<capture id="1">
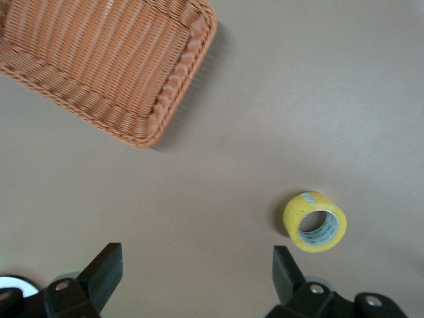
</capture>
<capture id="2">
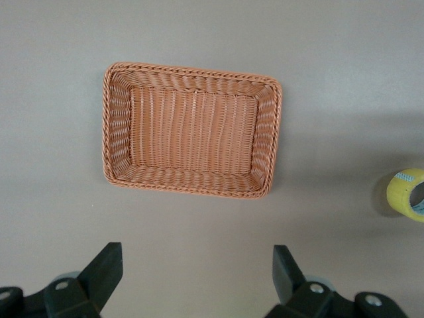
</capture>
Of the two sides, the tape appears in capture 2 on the right.
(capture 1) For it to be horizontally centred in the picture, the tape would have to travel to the left.
